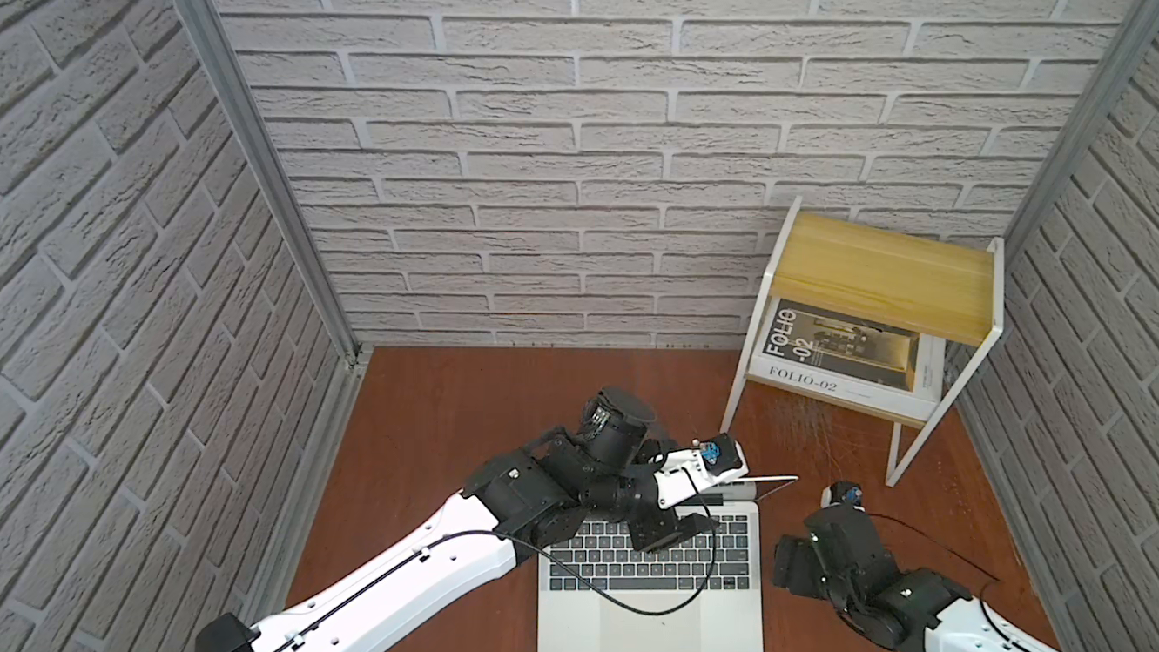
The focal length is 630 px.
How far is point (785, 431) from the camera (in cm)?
111.2
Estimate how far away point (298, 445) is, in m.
1.091
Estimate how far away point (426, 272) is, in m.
1.131
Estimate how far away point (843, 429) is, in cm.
111.6
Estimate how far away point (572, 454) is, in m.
0.540
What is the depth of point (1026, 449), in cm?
104.4
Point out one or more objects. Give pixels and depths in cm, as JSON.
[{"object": "Folio 02 book", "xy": [808, 345], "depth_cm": 96.2}, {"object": "white wooden side shelf", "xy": [926, 284], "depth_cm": 86.7}]
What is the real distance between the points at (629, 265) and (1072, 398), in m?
0.721
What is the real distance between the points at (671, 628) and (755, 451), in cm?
35.7
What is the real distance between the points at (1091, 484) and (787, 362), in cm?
45.7
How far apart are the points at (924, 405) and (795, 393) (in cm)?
17.9
